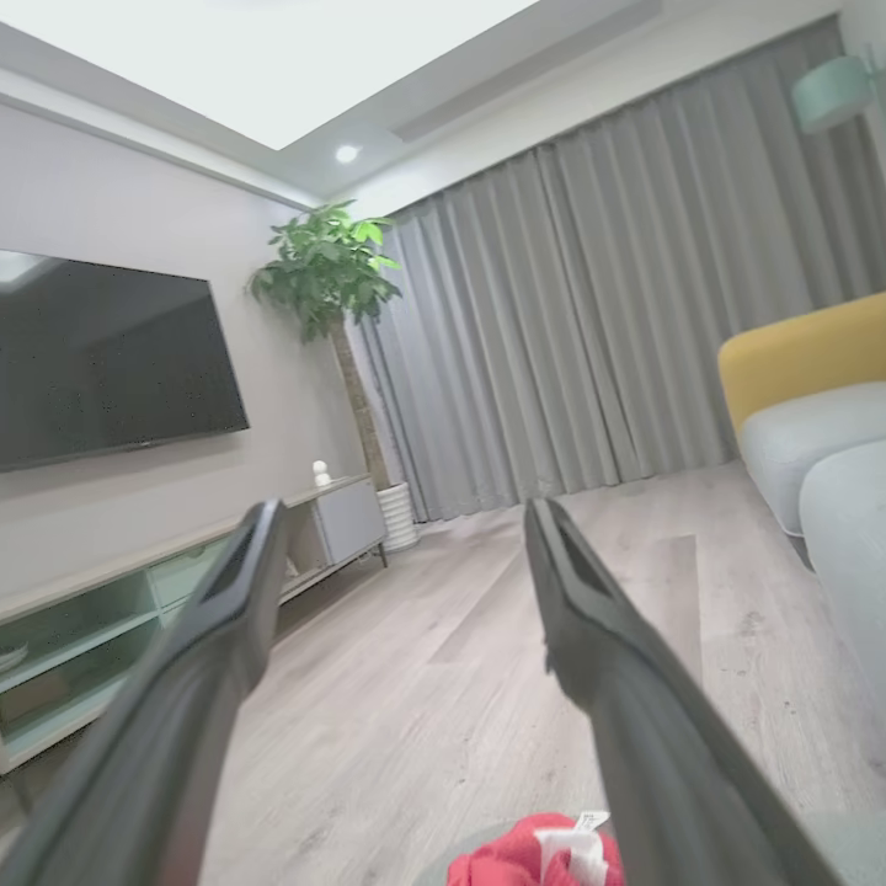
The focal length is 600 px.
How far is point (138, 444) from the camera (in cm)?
222.8
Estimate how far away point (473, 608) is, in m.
2.082
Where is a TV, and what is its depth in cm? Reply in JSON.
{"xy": [76, 352], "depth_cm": 207.8}
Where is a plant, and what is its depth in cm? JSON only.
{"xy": [330, 265], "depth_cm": 308.4}
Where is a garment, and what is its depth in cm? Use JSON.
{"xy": [532, 855], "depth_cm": 27.7}
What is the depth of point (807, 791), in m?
0.851
